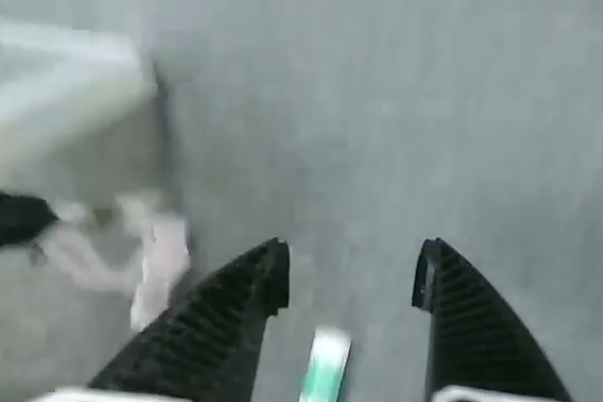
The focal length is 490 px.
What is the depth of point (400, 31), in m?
0.273
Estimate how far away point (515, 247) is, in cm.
27.3
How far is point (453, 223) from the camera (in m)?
0.272
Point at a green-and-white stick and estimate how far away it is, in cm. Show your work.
Pixel: (322, 380)
Edges: (301, 383), (339, 392)
Size in pixels = sqrt((339 - 301)**2 + (392 - 383)**2) = 39 px
Real size ~ 2.1 cm
Distance = focal length * real size / size in pixels = 490 * 2.1 / 39 = 26.4 cm
